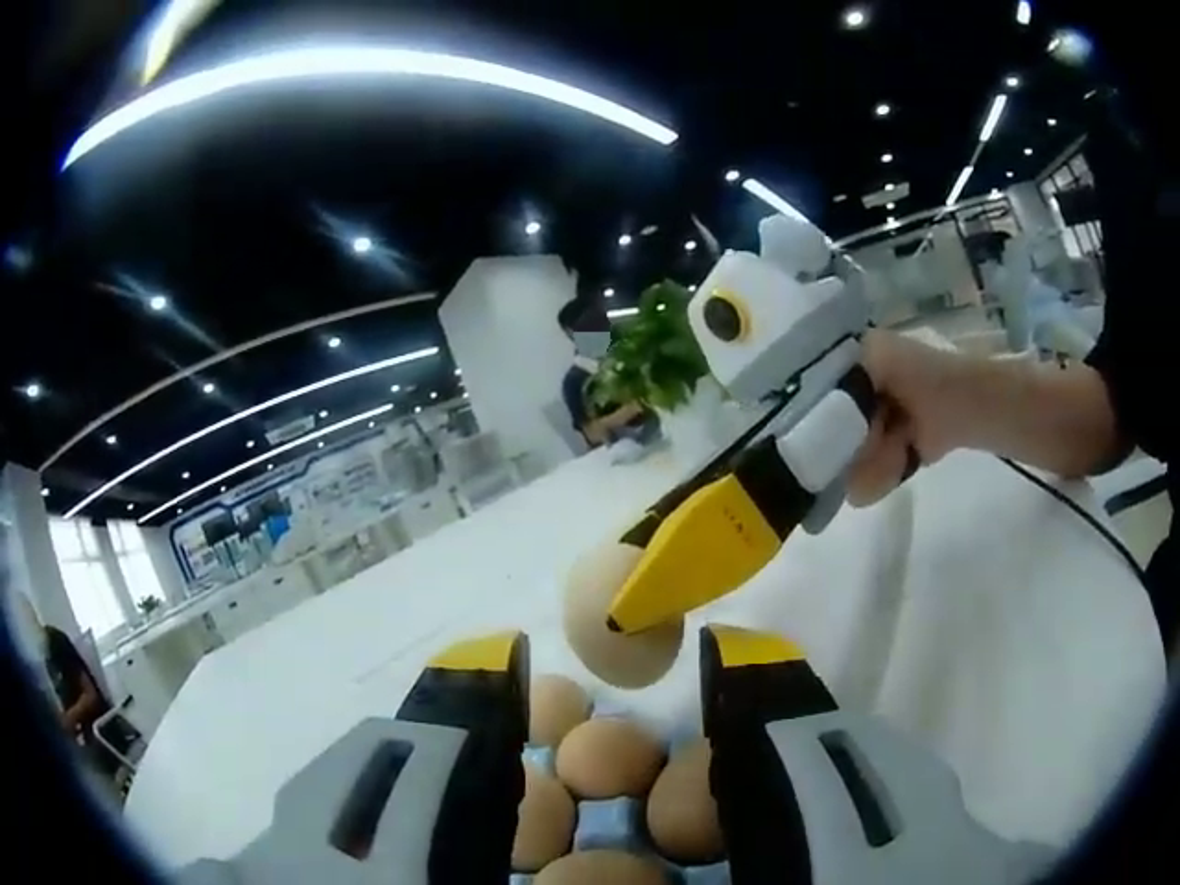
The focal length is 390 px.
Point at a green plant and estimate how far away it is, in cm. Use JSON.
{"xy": [653, 367], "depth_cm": 71.3}
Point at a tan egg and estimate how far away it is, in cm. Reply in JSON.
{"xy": [629, 662], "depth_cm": 10.3}
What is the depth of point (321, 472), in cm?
420.8
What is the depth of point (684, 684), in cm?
15.9
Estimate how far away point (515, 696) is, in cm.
7.5
